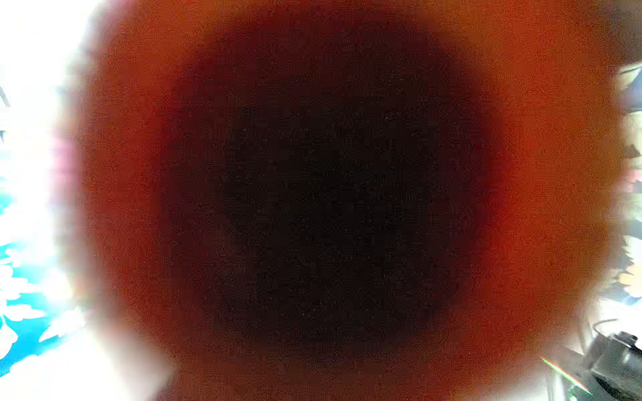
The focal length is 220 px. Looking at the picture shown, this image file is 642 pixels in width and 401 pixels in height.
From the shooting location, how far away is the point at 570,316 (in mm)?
53

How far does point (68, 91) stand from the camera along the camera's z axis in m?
0.058
